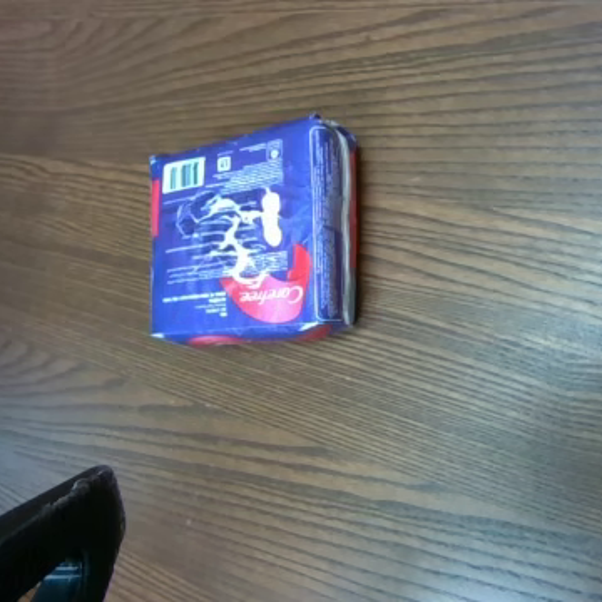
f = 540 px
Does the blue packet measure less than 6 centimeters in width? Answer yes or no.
No.

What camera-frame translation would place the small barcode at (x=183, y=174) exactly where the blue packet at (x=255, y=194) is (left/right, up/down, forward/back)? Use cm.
right 4.9; down 1.7; back 2.3

